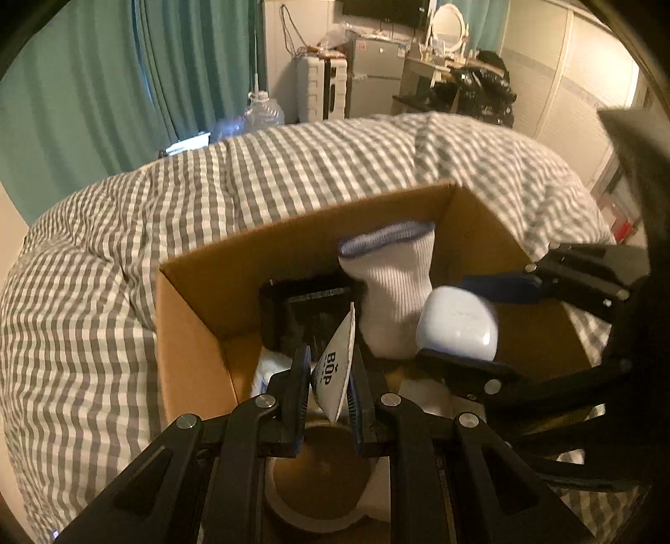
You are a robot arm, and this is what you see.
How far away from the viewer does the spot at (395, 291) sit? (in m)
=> 0.164 m
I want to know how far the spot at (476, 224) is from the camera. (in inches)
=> 6.6 in
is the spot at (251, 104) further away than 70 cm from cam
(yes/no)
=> yes
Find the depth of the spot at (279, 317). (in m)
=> 0.172 m
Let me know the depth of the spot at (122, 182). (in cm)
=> 32.4 cm
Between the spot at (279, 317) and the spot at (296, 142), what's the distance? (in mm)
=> 274 mm
